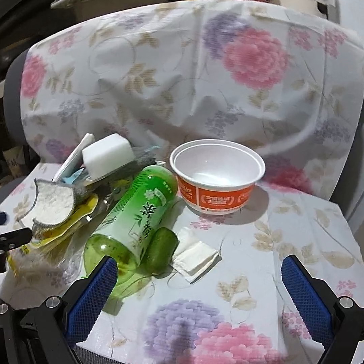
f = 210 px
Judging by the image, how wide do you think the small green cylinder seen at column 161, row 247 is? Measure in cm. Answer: 3.2 cm
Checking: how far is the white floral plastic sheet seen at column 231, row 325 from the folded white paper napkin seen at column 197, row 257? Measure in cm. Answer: 9.3 cm
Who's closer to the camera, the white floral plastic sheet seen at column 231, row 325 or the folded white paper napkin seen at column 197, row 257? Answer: the white floral plastic sheet
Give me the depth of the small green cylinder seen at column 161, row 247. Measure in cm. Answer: 24.1 cm
